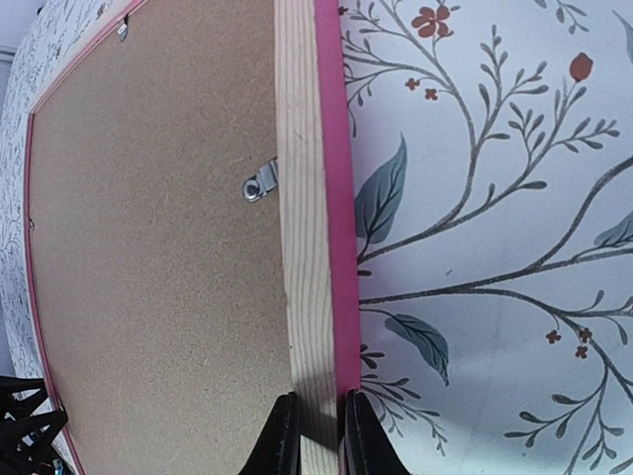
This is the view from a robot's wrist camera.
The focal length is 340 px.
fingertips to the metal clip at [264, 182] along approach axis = 4 cm
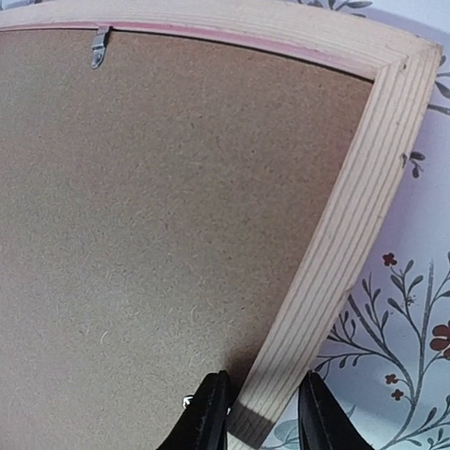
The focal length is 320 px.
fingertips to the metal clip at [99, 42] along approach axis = 7 cm
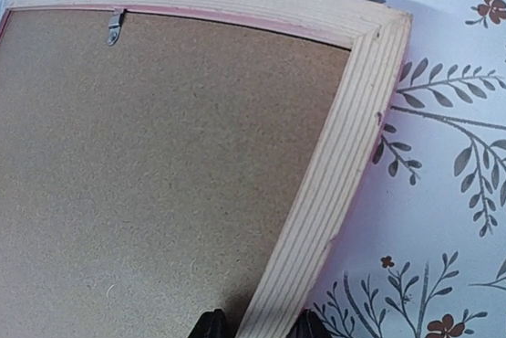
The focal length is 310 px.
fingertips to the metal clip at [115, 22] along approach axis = 9 cm
